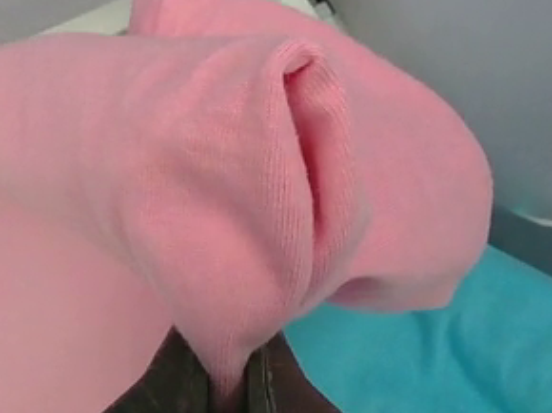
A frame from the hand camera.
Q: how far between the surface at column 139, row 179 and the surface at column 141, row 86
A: About 1.8cm
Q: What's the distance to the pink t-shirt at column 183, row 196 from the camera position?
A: About 12.2cm
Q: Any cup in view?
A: No
